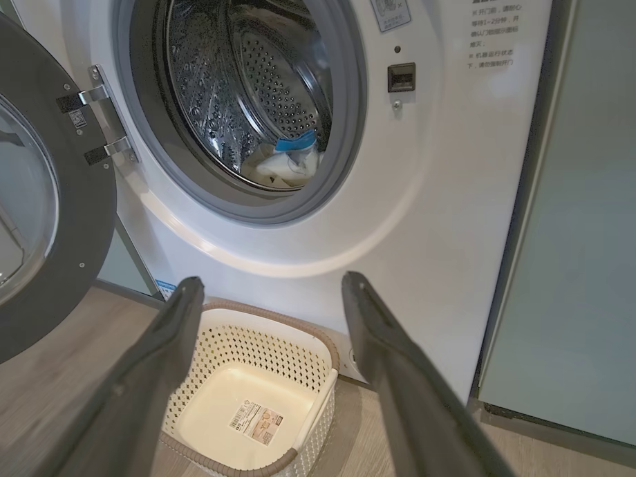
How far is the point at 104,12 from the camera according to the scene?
35.8 centimetres

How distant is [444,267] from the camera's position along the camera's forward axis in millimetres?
362

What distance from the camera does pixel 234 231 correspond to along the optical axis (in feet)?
1.610

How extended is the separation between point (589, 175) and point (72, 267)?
1.940 ft

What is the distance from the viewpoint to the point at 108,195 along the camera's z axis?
464 millimetres

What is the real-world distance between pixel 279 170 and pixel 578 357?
441 mm

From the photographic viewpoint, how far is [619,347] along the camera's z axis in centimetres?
33.8

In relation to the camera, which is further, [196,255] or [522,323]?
[196,255]

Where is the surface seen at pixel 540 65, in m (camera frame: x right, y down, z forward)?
(0.147, -0.115, 0.238)

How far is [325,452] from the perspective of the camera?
1.645ft

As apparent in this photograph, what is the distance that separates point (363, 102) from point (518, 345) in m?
0.303

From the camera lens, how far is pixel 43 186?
1.286ft

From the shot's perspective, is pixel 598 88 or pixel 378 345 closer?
pixel 378 345

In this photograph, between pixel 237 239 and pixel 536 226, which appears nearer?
pixel 536 226

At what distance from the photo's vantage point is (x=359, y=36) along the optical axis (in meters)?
0.281

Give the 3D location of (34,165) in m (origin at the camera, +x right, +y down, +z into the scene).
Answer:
(-0.357, -0.093, 0.379)

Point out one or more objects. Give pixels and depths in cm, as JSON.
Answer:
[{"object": "label", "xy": [256, 421], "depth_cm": 54.1}, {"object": "washing machine", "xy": [421, 200], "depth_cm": 32.8}, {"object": "basket", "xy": [261, 313], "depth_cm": 55.0}]
